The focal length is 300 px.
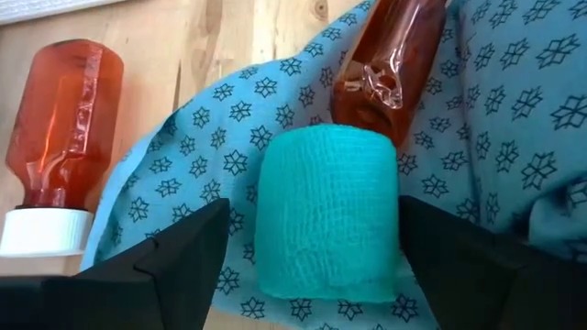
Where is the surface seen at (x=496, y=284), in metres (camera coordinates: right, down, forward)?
(0.043, 0.026, 0.062)

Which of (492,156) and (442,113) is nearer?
(492,156)

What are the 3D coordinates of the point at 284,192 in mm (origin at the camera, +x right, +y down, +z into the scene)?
(-2, 9, 95)

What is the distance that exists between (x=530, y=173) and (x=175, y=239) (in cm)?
8.9

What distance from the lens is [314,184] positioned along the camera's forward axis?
9.1cm

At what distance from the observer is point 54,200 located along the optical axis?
12.4cm

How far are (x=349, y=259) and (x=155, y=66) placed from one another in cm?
15.6

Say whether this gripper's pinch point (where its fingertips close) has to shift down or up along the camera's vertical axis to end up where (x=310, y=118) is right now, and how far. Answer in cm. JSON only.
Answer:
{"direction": "up", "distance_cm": 3.8}

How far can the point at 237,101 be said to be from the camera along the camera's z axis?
126mm

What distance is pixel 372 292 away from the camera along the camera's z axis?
3.51 inches

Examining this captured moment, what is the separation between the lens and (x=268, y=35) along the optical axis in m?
0.172

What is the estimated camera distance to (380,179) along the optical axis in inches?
3.71

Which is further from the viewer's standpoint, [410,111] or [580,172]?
[410,111]

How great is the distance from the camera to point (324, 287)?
0.086 meters

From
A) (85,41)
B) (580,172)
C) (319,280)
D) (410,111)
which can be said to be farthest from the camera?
(85,41)

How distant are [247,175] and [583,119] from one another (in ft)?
0.316

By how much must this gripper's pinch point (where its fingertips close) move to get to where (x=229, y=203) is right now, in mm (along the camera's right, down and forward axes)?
(-34, -4, 3)

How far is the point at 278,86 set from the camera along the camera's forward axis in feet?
0.409

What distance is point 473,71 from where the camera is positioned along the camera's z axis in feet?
0.357

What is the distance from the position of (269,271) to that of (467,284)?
2.16 inches

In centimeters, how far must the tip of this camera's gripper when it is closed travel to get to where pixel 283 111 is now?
4.5

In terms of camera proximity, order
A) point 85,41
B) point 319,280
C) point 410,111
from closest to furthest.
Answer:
point 319,280, point 410,111, point 85,41

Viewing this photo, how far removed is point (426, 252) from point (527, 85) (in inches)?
2.15

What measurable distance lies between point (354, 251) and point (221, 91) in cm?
8.8

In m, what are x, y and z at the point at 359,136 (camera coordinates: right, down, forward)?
(0.021, -0.009, 0.095)

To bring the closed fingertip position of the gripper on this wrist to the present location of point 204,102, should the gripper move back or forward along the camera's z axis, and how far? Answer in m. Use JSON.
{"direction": "forward", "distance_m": 0.022}

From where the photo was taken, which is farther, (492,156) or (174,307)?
(492,156)
